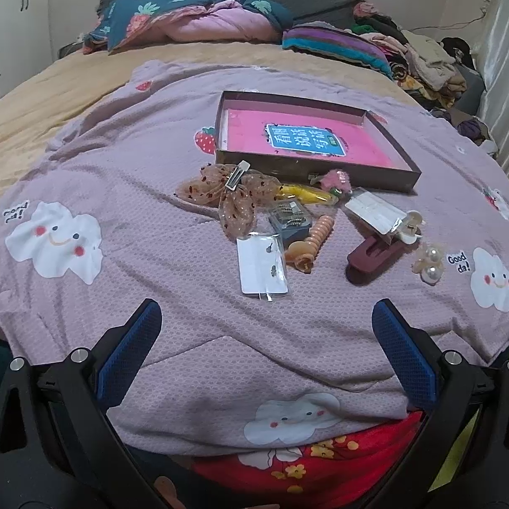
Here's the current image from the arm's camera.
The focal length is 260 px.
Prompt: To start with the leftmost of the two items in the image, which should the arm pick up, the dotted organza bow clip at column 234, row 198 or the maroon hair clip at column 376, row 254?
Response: the dotted organza bow clip

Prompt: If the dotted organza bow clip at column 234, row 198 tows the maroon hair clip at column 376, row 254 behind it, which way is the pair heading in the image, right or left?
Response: left

